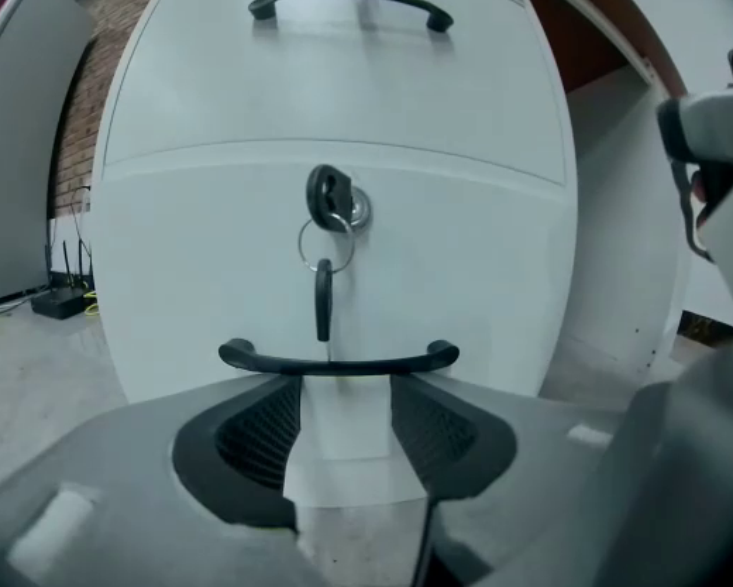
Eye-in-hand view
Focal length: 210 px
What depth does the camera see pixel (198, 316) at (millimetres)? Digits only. 93
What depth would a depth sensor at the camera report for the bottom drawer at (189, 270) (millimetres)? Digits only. 87
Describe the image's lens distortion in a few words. Strong wide-angle, fisheye-like curvature
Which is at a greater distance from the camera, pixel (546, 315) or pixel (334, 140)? pixel (546, 315)
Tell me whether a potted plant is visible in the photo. No, there is no potted plant visible.
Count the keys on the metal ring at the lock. There are two keys on the ring.
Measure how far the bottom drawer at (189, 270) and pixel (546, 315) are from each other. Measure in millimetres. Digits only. 216
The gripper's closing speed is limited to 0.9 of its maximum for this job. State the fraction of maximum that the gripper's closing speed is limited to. 0.9 of maximum
